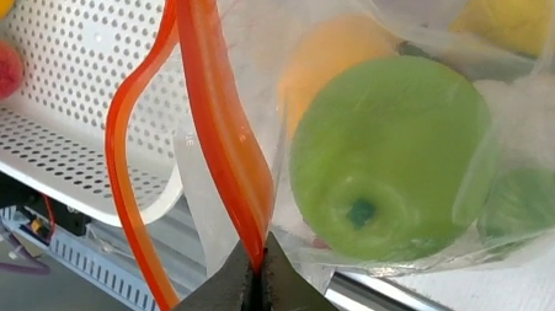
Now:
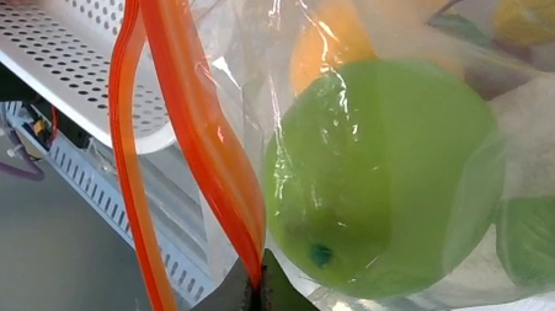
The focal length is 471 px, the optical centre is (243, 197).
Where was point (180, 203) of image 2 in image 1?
[183, 267]
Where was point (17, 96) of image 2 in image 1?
[12, 201]
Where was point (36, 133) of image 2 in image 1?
[34, 231]
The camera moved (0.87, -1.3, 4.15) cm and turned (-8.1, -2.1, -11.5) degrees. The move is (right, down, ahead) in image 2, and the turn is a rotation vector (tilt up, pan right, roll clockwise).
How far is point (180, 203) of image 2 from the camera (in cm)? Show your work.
Same point in image 1: (183, 267)
Lens distortion: small
With the camera's turn undone = (183, 267) rotated by (8.1, 2.1, 11.5) degrees = (195, 189)
Shift in x = 195 - 180 = 15 px
Pixels from centre = 195 - 243 = -48 px
Depth = (focal length * move right - pixels from centre * move ahead) / shift = (471 * 0.87 - (-48) * 4.15) / 15 = (409.77 - (-199.2)) / 15 = 608.97 / 15 = 40.6 cm
